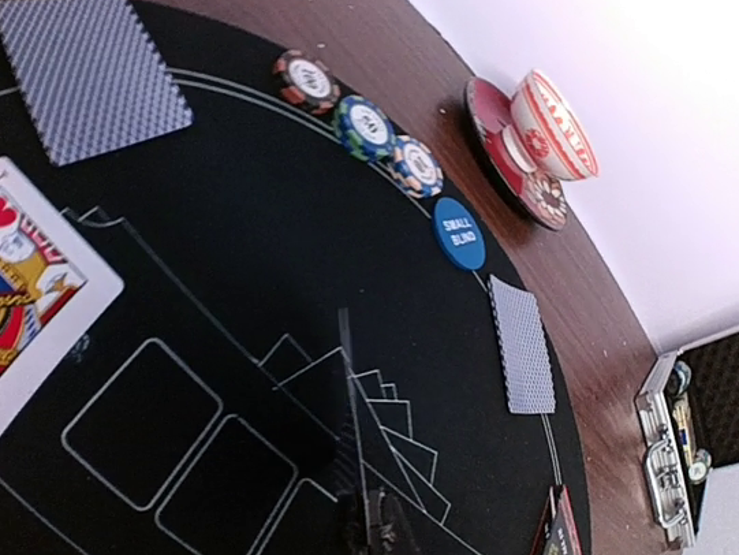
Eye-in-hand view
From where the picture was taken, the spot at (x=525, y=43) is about 16.9 inches away.
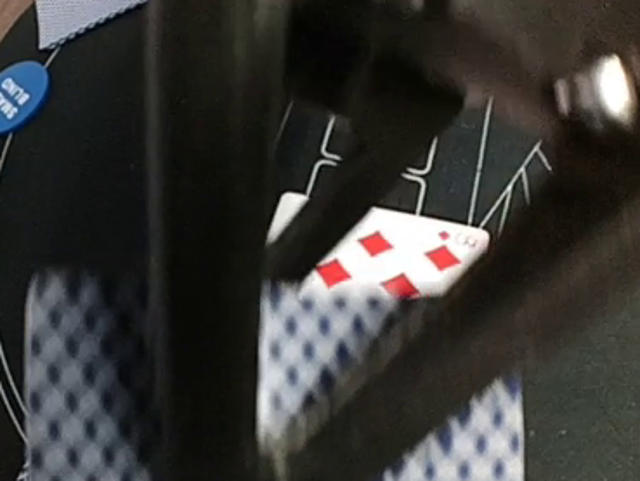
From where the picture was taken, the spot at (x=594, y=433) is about 7.4 inches away.
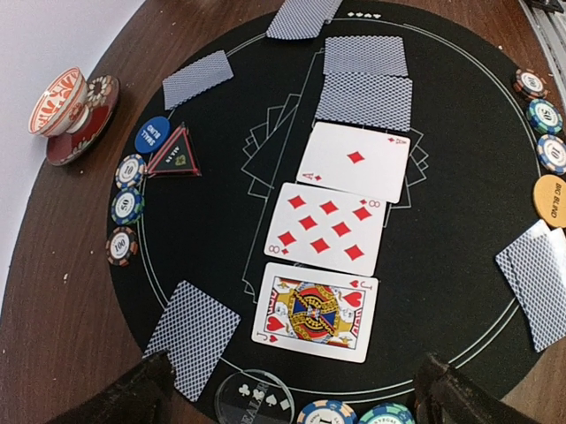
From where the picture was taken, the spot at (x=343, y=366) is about 7.5 inches away.
